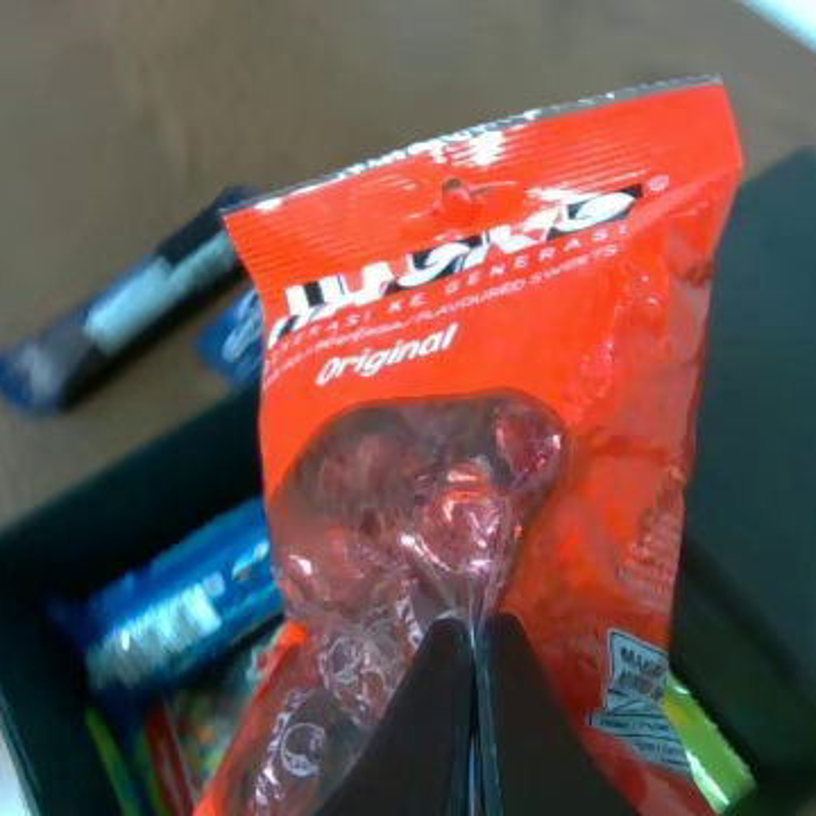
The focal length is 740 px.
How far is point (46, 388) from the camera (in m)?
0.316
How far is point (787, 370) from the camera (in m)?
0.297
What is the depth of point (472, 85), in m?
0.421
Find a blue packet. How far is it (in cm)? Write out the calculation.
Pixel: (180, 610)
Opposite edges: (155, 557), (209, 660)
Apparent span = sqrt((209 - 155)^2 + (660 - 557)^2) = 116 px
Actual span ≈ 3.9 cm
Distance = focal length * actual span / apparent span = 740 * 3.9 / 116 = 24.9 cm
